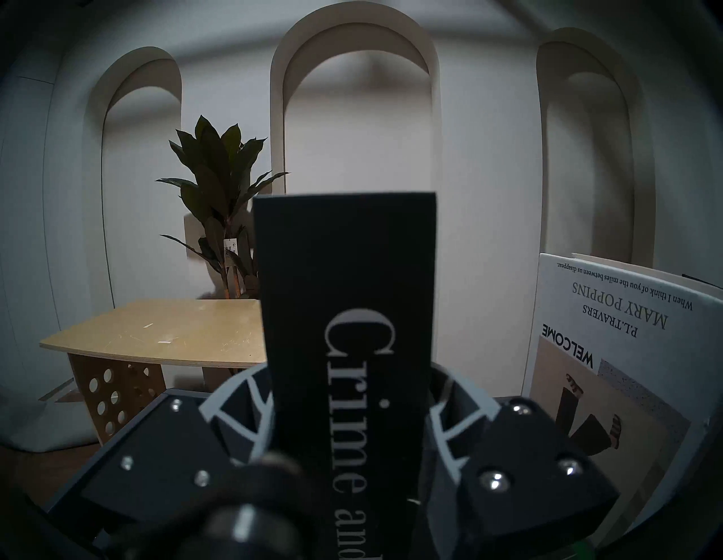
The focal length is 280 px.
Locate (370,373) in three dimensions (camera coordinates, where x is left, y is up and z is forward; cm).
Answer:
(-0.4, -2.8, 7.9)

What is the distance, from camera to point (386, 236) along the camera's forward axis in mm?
70

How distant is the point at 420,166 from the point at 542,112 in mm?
755

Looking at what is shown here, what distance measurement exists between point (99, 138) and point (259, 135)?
4.078ft

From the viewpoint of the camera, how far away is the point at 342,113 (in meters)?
1.368

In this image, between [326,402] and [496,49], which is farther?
[496,49]

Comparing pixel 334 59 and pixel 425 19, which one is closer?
pixel 425 19

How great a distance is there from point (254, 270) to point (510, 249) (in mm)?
1225

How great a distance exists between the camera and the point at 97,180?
1.455 m

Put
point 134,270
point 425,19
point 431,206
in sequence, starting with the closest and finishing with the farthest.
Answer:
point 431,206 → point 425,19 → point 134,270

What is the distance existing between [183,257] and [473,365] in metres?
1.728

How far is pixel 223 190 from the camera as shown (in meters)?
1.103

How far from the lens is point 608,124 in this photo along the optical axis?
1.268m

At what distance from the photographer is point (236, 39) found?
114.6cm

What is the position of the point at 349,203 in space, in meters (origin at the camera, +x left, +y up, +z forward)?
(0.002, 0.019, 0.068)

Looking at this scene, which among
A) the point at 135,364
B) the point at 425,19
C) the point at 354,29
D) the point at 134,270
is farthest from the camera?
the point at 134,270

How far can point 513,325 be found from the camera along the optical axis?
1.323 metres

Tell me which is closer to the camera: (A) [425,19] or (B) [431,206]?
(B) [431,206]

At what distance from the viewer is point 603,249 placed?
4.605ft

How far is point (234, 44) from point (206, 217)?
2.953ft

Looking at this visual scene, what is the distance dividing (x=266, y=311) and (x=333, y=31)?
180.2cm

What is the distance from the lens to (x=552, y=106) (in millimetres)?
1289

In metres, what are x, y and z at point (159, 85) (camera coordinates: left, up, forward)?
(1.183, 1.163, 1.368)
